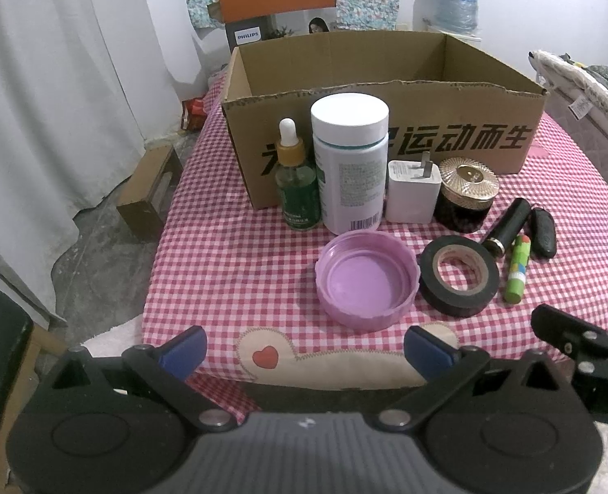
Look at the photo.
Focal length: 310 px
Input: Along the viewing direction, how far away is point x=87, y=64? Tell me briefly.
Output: The scene depth at point x=87, y=64 is 84.6 centimetres.
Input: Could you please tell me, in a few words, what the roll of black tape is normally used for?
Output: Sticking, sealing or wrapping things
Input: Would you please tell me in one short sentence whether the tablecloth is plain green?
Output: No, the tablecloth has a red and white checked pattern.
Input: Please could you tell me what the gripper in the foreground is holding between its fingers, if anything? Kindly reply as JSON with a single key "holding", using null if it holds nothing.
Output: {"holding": null}
